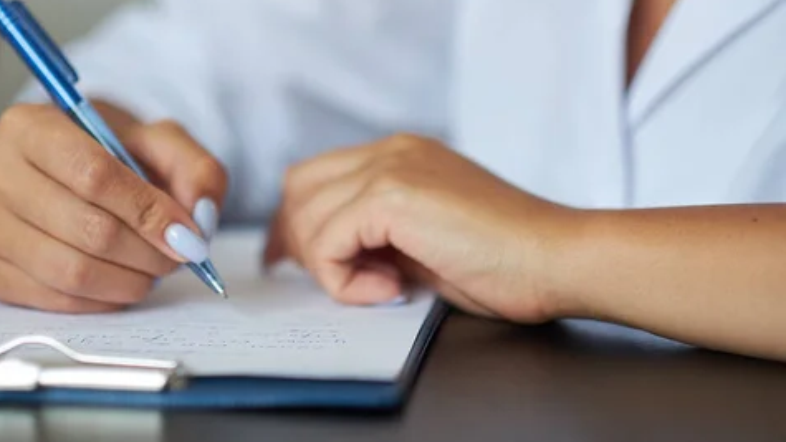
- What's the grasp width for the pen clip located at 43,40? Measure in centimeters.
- 0.5 centimeters
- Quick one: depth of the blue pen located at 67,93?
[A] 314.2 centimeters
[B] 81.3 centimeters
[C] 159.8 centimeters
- B
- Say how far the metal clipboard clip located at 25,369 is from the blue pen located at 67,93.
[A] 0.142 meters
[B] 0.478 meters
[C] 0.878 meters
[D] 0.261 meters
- A
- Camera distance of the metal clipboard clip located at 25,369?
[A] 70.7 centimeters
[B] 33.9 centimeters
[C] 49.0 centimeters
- A
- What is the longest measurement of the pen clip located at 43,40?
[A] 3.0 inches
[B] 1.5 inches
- B
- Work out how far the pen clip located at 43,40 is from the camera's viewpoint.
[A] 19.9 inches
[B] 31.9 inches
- B
